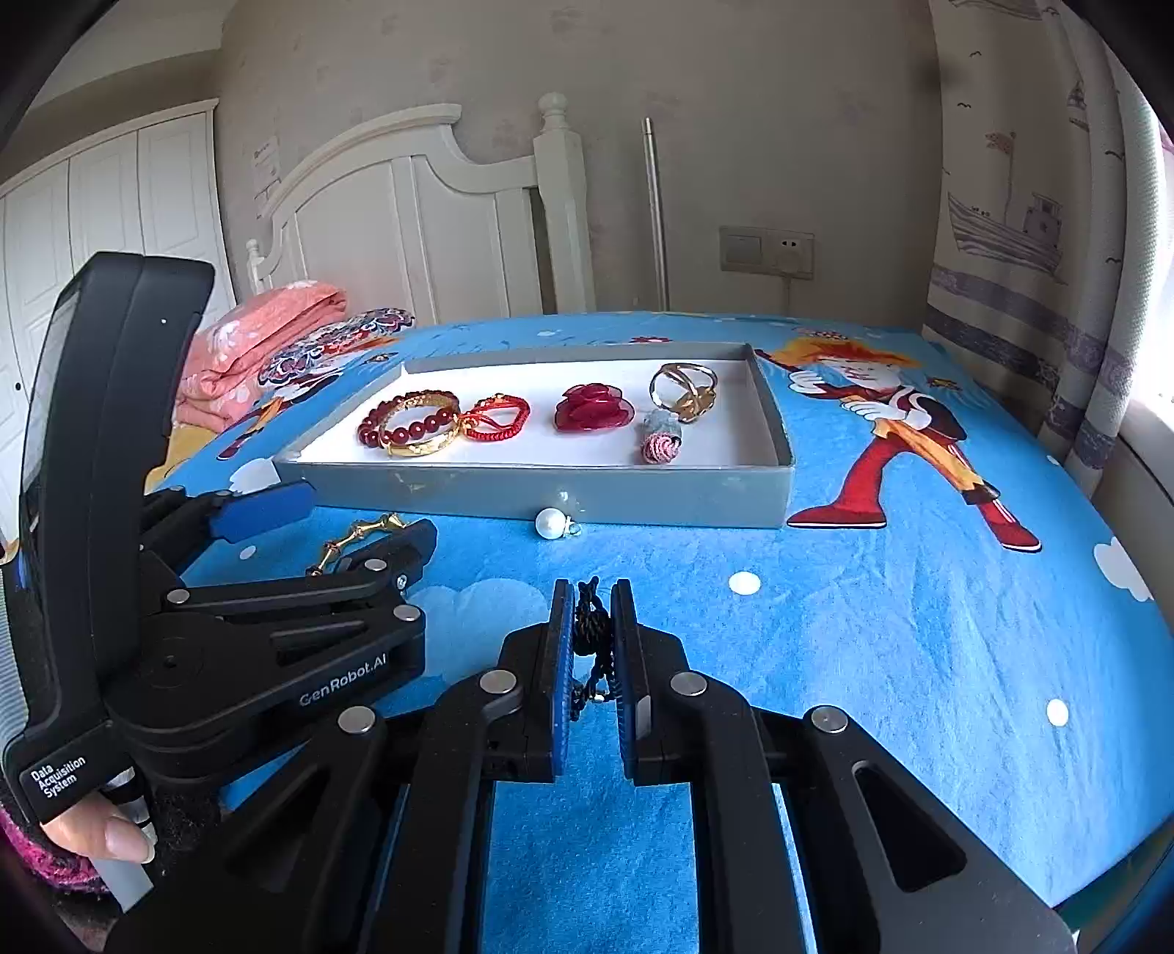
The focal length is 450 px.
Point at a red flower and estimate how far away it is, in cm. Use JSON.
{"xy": [588, 405], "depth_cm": 26.5}
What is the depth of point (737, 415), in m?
0.273
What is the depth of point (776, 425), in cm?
21.0
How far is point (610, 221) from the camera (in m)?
0.796
